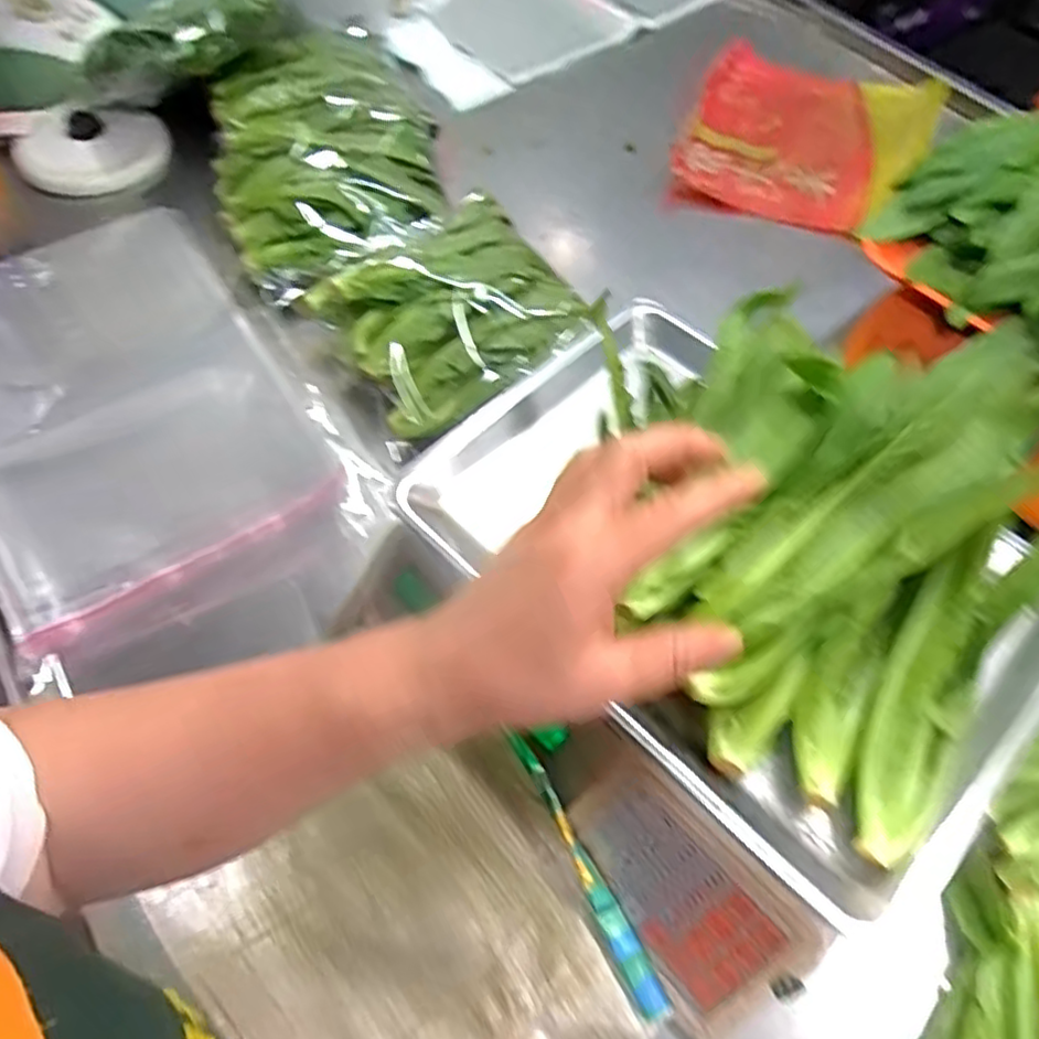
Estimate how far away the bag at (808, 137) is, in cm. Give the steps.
Endpoints: (692, 109), (923, 155)
Actual span ≈ 25.9 cm
Span in pixels = √((923 − 692)² + (155 − 109)²) = 236 px
Focal length ≈ 740 px
Distance = focal length × actual span / span in pixels = 740 × 25.9 / 236 = 81.2 cm
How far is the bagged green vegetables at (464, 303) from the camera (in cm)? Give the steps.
Endpoints: (358, 372), (533, 249)
Actual span ≈ 18.0 cm
Span in pixels = √((533 − 358)² + (372 − 249)²) = 214 px
Distance = focal length × actual span / span in pixels = 740 × 18.0 / 214 = 62.2 cm
